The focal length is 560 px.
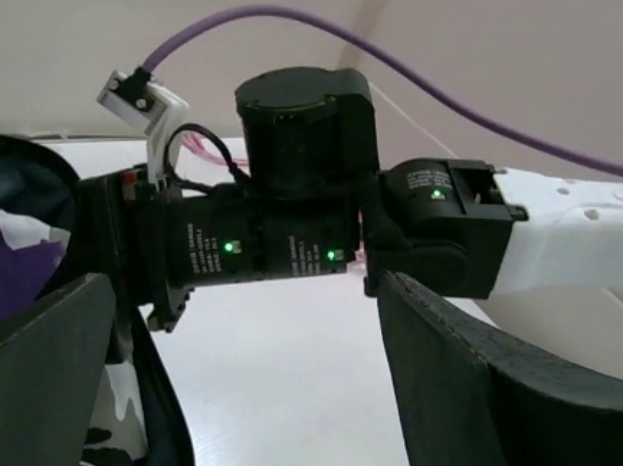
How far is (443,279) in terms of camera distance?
30.5cm

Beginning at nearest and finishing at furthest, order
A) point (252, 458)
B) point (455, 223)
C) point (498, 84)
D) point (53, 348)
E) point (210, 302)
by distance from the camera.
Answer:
point (53, 348) → point (455, 223) → point (252, 458) → point (210, 302) → point (498, 84)

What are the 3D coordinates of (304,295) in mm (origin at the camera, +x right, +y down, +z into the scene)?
(-11, 82, 747)

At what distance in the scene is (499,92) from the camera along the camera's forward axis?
89.0 centimetres

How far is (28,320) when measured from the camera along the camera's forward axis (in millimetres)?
102

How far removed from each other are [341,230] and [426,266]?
48 millimetres

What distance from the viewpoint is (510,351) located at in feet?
0.30

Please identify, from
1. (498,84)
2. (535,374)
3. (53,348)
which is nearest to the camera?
(535,374)

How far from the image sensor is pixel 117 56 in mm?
761

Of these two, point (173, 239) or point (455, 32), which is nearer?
point (173, 239)

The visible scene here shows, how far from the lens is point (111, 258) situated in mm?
286

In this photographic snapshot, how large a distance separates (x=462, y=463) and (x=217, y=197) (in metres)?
0.24

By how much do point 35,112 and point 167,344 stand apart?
38.9 cm

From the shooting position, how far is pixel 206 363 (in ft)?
1.95

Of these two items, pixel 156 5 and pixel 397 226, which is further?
pixel 156 5

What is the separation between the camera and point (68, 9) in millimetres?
675

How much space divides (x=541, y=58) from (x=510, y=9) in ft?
0.30

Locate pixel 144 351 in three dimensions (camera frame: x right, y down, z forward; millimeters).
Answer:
(-132, 93, 435)

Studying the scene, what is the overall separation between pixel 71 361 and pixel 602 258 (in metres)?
0.30

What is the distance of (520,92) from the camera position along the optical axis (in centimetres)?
86.9

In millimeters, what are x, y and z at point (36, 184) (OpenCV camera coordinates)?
(-281, -49, 552)

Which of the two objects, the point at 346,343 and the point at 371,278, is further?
the point at 346,343

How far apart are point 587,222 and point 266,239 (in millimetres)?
173
